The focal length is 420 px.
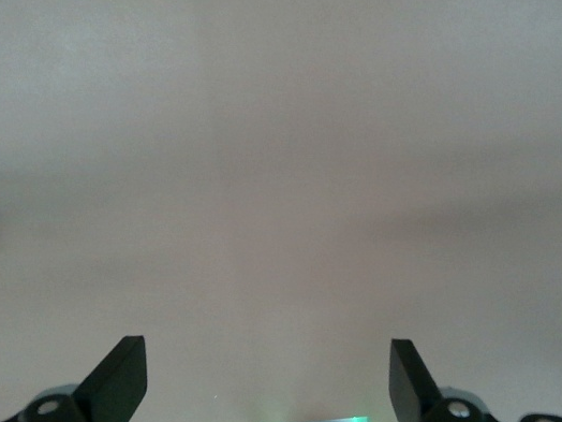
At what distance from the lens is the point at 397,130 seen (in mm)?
545

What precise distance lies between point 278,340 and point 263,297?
0.255 feet

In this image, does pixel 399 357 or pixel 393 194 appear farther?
pixel 393 194

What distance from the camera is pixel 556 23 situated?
0.497m

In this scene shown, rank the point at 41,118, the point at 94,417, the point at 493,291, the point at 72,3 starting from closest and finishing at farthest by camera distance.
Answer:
1. the point at 94,417
2. the point at 72,3
3. the point at 41,118
4. the point at 493,291

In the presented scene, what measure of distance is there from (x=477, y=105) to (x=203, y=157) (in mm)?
372

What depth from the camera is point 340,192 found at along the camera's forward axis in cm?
57.4

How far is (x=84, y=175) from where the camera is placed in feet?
1.892

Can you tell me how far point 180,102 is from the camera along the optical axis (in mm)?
543

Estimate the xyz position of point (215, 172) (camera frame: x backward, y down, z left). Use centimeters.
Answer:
(-57.0, -5.3, 8.9)

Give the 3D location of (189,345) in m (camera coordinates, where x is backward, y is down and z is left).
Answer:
(-0.656, 0.208, 0.142)

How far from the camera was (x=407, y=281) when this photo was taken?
0.613m

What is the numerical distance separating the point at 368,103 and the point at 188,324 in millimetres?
419

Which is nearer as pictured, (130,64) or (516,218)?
(130,64)

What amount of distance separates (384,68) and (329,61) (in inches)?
2.79

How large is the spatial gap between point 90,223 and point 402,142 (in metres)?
0.450

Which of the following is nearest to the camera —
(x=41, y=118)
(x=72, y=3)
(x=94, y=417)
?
(x=94, y=417)

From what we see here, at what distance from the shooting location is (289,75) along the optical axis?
0.528 metres

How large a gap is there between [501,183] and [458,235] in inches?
3.70

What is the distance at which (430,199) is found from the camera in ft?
1.879

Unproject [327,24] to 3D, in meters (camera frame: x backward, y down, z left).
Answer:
(-0.507, -0.233, -0.058)

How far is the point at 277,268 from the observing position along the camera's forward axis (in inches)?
24.09
